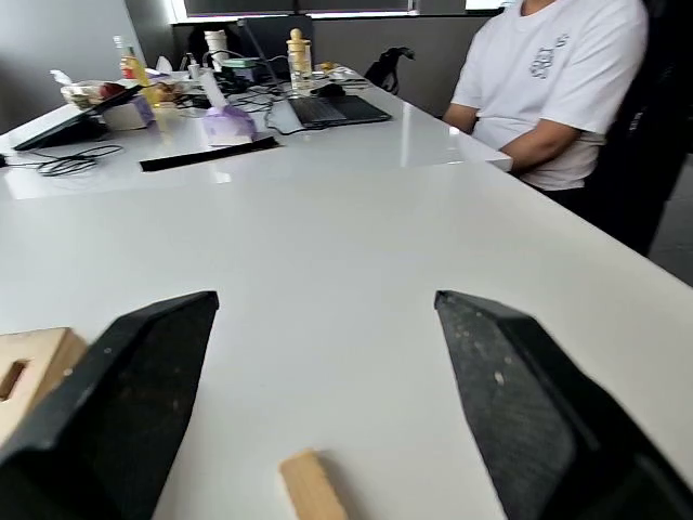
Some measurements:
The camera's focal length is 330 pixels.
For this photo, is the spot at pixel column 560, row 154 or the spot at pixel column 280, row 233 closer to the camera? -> The spot at pixel column 280, row 233.
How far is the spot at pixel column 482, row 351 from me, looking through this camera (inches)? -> Around 2.9in.
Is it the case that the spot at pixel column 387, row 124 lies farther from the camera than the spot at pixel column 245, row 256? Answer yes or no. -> Yes.
